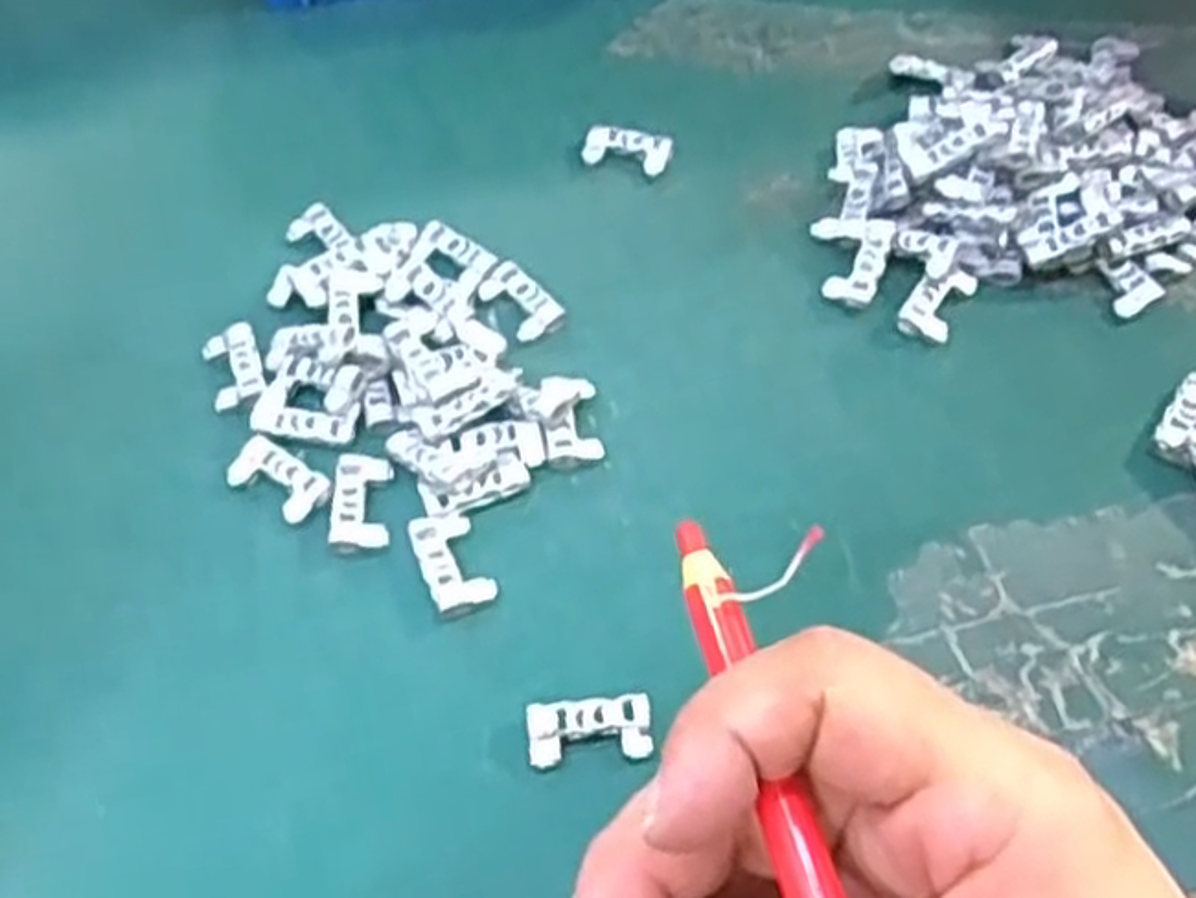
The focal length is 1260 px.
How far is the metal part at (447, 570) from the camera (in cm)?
34.4
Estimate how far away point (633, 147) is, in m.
0.440
